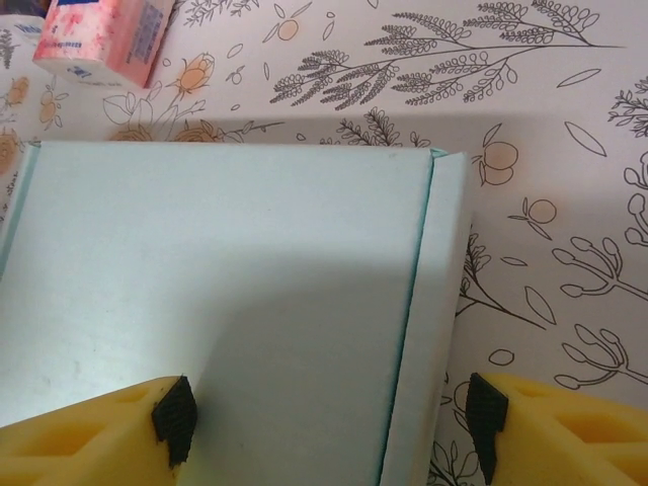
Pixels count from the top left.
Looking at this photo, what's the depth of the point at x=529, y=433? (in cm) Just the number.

6.8

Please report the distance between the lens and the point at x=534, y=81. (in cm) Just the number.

11.6

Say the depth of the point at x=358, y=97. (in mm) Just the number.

139

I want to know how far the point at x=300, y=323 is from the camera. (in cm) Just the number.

8.8

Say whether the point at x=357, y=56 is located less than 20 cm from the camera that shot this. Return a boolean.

True

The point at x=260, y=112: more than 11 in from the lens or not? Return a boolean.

False

